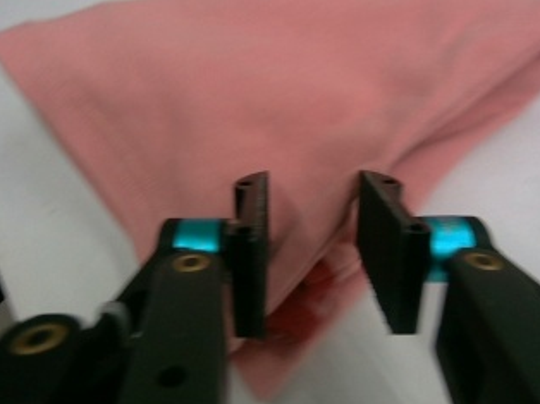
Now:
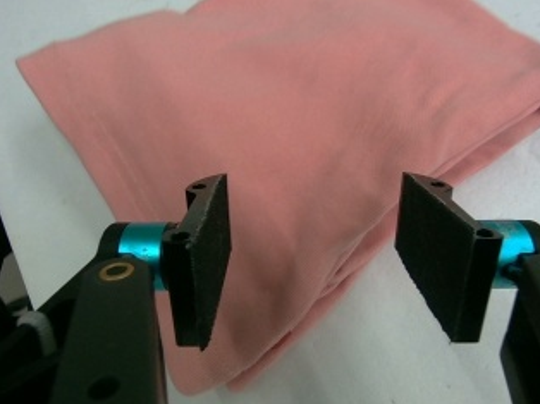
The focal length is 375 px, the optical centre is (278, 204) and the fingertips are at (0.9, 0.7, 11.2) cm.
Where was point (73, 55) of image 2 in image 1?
[51, 35]
